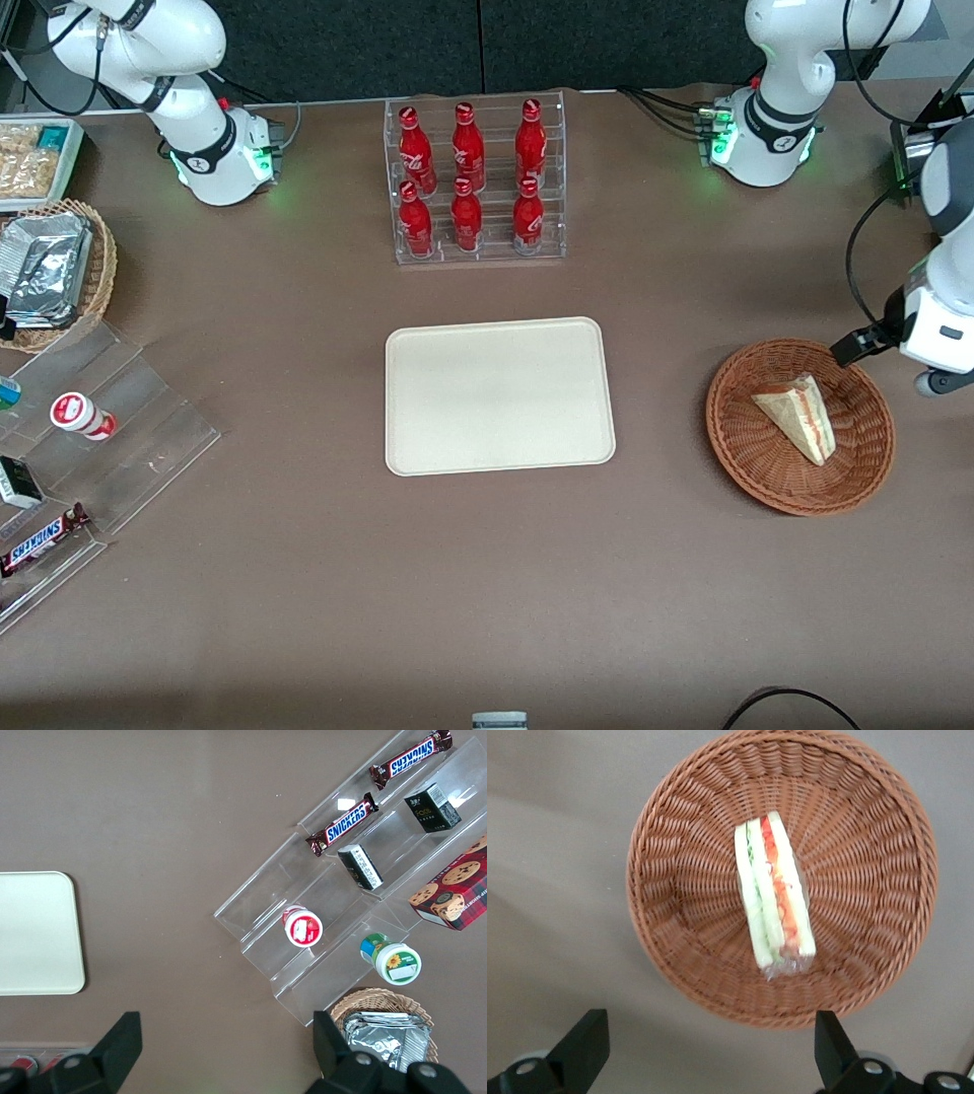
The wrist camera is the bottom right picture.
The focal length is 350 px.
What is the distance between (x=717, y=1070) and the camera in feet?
1.46

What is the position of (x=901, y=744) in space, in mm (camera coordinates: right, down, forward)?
(170, -167, 339)

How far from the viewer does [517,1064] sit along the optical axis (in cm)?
10.7

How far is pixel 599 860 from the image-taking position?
400 mm

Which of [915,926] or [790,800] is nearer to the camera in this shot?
[915,926]

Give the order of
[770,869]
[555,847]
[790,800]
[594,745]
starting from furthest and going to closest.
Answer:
[555,847], [594,745], [790,800], [770,869]

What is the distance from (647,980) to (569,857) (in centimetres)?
16.9

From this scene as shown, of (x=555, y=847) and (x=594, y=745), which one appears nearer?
(x=594, y=745)

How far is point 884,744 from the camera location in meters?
0.34

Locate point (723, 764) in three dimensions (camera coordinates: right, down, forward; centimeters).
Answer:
(-0.7, -13.7, 32.3)

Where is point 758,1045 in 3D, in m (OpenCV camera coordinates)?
(0.034, 0.162, 0.430)

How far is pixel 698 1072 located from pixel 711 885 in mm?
243

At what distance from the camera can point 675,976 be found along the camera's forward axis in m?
0.36

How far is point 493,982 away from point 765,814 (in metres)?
0.39

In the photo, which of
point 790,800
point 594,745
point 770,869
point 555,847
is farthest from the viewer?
point 555,847

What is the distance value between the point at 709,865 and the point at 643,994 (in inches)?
7.13

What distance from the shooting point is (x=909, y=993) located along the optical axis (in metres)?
0.39

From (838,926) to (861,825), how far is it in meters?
0.11

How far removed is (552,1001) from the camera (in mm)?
448

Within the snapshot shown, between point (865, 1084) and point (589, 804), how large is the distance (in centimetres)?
38.6

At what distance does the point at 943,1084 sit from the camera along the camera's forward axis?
93 mm

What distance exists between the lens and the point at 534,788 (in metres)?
0.39

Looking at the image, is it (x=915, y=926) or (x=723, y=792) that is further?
(x=723, y=792)
